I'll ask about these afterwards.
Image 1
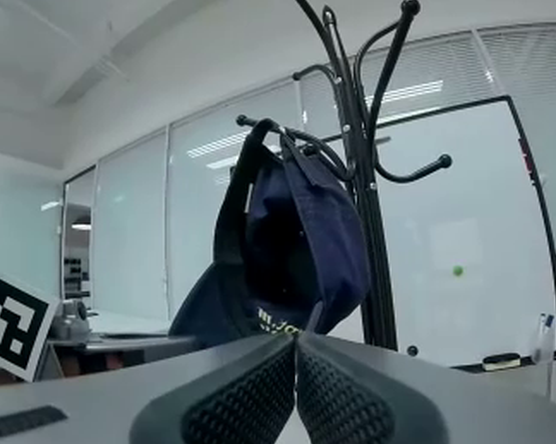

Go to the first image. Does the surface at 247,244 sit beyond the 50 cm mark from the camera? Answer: no
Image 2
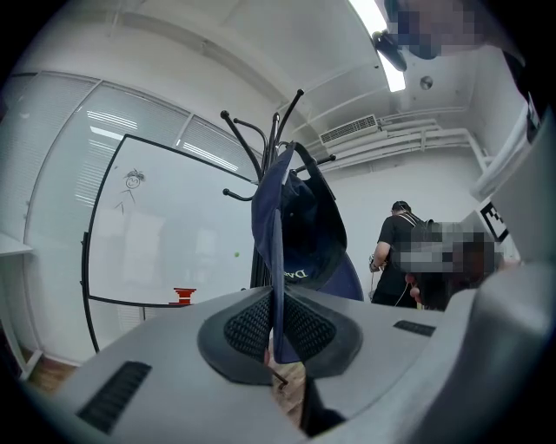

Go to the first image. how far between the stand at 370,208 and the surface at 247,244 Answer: 18.0 cm
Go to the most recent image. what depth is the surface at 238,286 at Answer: 81.8 cm
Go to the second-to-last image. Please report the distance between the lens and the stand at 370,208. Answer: 34.4 cm
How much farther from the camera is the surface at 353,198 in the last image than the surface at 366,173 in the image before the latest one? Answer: 189.8 cm
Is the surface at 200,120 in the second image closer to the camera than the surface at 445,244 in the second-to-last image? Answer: no
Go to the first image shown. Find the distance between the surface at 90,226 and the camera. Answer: 256.1 cm
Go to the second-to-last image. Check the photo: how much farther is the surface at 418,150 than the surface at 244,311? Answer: 58.0 cm
